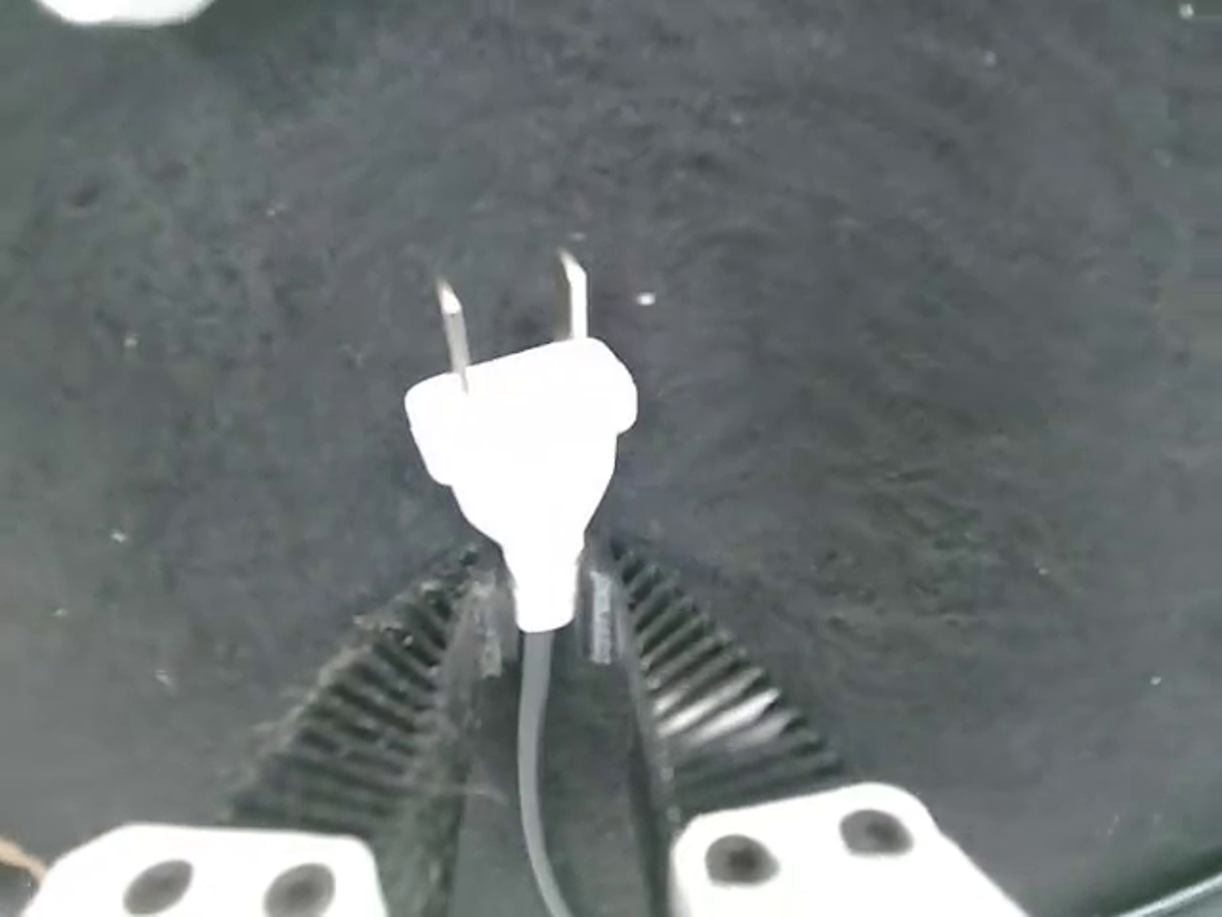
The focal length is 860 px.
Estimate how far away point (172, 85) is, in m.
0.09
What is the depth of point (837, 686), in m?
0.13
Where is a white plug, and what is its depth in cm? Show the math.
Location: (516, 430)
Endpoints: (439, 482), (634, 394)
Apparent size = sqrt((634 - 439)^2 + (482 - 394)^2) = 214 px
Real size ≈ 2.6 cm
Depth = focal length * real size / apparent size = 860 * 2.6 / 214 = 10.4 cm
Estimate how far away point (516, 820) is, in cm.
13.8
